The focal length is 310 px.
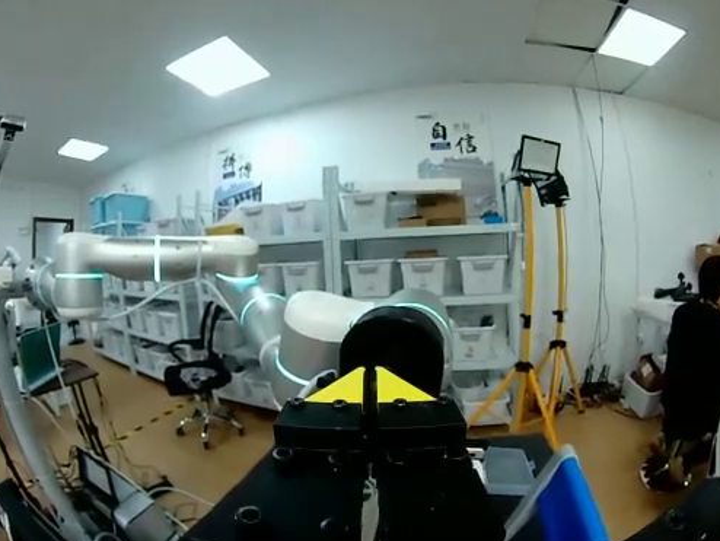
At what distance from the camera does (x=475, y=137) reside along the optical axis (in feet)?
6.97

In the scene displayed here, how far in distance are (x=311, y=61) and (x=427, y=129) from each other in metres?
1.05

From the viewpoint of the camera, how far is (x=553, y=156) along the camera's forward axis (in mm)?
1384

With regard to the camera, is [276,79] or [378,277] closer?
[378,277]

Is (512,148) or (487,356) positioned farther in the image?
(512,148)

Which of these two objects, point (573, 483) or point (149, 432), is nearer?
point (573, 483)

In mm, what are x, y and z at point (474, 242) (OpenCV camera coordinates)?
(826, -197, 2114)

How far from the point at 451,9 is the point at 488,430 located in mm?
2665

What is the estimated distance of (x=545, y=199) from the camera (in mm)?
1734

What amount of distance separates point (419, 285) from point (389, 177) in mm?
968

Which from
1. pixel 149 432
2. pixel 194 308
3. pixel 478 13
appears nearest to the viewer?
pixel 478 13

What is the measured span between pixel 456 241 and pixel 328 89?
5.417 ft

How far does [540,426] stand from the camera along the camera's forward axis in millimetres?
1617

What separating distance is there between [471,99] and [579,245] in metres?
1.45

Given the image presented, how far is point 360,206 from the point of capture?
1867 millimetres

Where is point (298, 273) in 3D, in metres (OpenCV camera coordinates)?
(-0.407, 0.020, 1.996)

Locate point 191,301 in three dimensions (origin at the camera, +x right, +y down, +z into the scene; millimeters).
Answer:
(-1469, 277, 2395)

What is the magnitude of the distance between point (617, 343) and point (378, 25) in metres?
2.99

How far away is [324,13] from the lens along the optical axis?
1.32 m

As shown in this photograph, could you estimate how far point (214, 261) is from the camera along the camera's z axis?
62.3 centimetres

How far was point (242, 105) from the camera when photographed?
2412 mm

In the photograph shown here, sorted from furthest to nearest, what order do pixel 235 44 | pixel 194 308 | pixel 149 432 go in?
pixel 194 308, pixel 149 432, pixel 235 44

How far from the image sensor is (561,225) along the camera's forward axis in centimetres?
160.3
